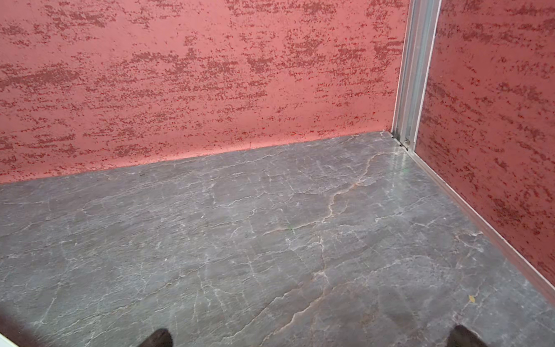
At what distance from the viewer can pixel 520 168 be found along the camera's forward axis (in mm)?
288

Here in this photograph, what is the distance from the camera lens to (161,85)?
0.43m

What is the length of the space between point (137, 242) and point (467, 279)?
0.33 m

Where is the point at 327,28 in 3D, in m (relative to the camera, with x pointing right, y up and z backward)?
(0.076, 0.199, -0.417)

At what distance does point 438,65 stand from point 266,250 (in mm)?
361

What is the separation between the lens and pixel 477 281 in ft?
0.74

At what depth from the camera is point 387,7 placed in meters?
0.41

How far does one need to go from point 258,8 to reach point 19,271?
0.39m

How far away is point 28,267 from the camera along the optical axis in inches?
12.01

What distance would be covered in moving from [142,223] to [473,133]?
1.406 feet

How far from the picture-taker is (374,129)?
1.685 ft

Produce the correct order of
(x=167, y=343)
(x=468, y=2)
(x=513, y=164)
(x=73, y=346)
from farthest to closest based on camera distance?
(x=468, y=2), (x=513, y=164), (x=73, y=346), (x=167, y=343)

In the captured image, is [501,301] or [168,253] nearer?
[501,301]

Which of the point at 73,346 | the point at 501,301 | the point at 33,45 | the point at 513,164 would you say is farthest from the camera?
the point at 33,45

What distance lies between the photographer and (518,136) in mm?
286

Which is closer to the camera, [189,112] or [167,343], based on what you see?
[167,343]

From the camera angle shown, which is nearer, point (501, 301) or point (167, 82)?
point (501, 301)

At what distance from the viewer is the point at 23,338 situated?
9.55 inches

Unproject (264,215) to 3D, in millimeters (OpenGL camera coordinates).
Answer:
(-14, -46, -329)

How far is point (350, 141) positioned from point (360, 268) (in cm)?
24.0

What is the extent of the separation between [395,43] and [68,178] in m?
0.53

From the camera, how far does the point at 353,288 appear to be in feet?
0.78

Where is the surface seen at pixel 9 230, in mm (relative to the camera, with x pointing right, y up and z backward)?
(-309, -63, -357)
